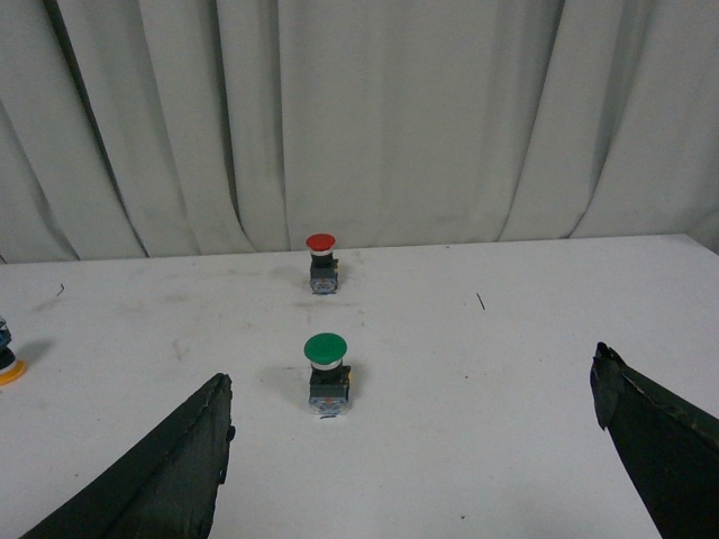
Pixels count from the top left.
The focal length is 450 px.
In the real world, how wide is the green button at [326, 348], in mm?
37 millimetres.
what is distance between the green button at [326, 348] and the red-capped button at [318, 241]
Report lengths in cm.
21.4 centimetres.
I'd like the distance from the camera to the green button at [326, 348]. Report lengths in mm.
394 millimetres.
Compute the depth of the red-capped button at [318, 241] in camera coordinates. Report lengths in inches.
22.8 inches.
